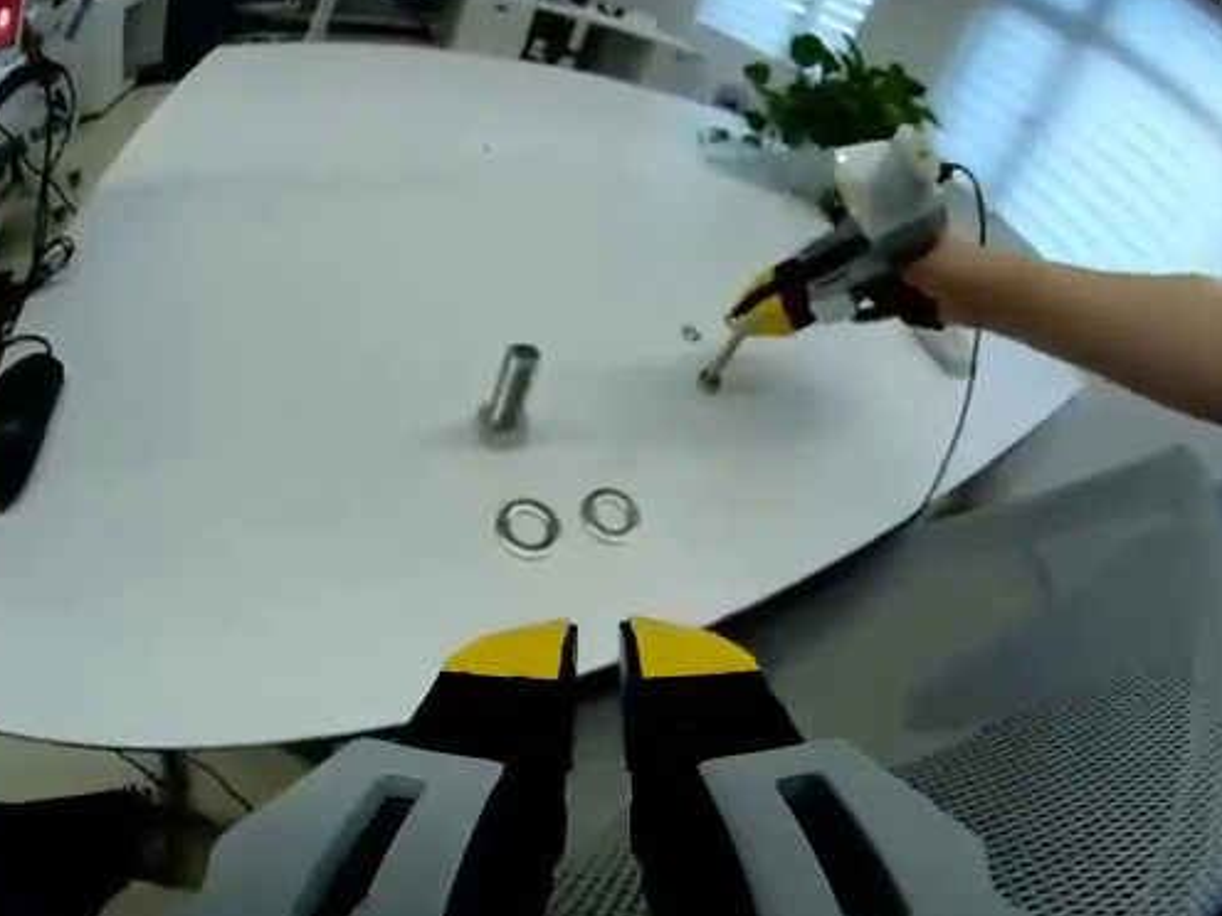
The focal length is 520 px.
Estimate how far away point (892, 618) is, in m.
0.300
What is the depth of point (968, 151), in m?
2.087
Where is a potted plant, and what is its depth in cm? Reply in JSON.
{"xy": [840, 97], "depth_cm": 78.6}
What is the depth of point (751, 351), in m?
0.482
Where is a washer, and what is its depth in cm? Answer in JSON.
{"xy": [527, 546], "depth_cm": 27.6}
